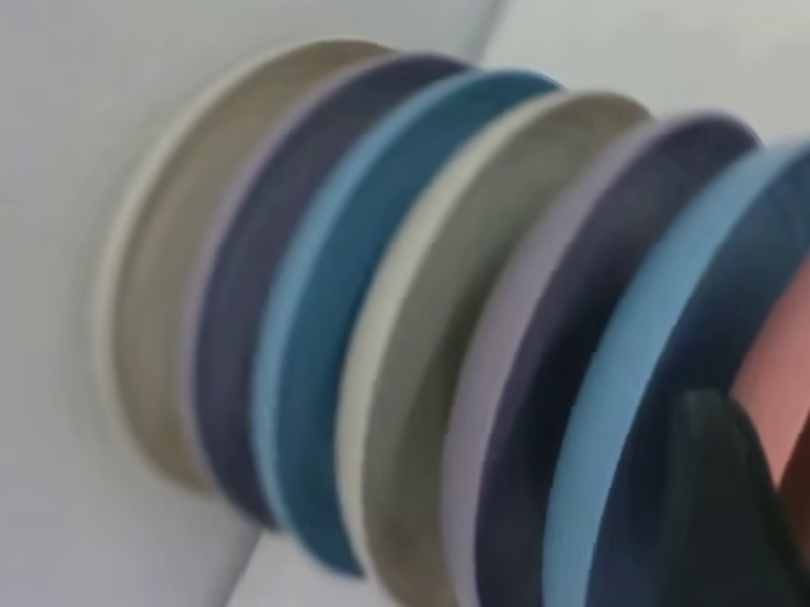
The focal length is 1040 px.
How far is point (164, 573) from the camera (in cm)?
47.0
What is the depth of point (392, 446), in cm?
31.5
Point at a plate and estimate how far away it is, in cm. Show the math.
Location: (446, 254)
Edge pixels: (370, 572), (548, 96)
Span in the image = sqrt((548 - 370)^2 + (572 - 96)^2) = 508 px
Real span: about 16.2 cm
Distance = focal length * real span / span in the image = 1040 * 16.2 / 508 = 33.2 cm
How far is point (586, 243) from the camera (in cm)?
30.4
